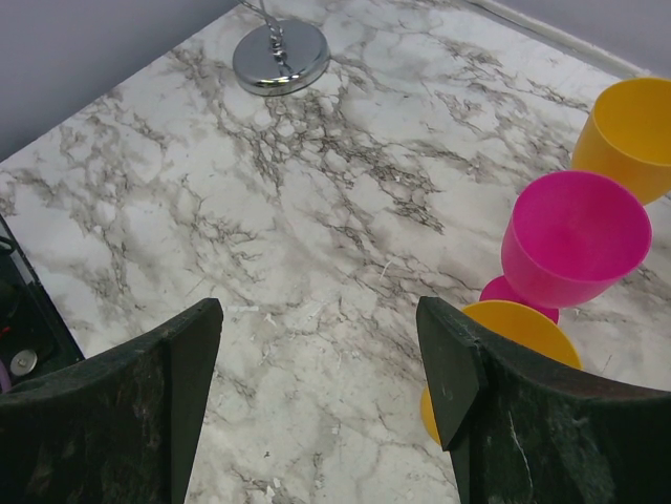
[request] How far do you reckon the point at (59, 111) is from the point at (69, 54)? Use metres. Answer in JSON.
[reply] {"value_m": 0.093}
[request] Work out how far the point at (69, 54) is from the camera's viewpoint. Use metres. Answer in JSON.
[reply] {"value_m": 0.619}
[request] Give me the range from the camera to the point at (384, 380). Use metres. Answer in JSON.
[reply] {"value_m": 0.395}
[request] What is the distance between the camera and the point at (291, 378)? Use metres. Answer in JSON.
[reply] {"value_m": 0.407}
